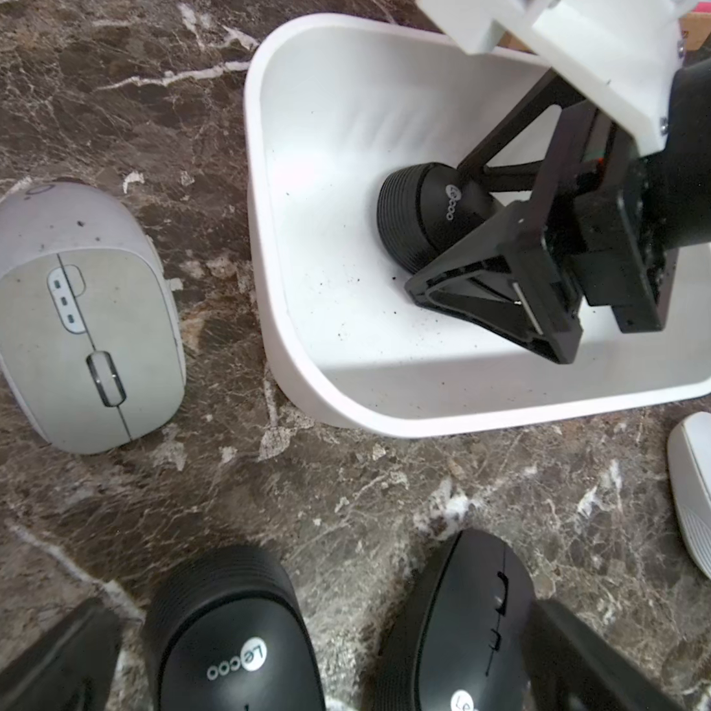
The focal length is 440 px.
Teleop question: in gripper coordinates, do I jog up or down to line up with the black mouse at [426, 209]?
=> up
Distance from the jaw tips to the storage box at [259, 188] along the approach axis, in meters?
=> 0.097 m
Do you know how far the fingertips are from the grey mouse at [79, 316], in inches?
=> 4.8 in
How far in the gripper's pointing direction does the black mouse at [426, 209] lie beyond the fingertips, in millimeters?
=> 157 mm
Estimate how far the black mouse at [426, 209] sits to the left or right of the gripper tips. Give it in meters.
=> right: 0.051 m
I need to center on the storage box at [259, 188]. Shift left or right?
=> left
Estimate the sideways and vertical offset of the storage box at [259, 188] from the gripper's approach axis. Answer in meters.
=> left: 0.021 m / up: 0.074 m
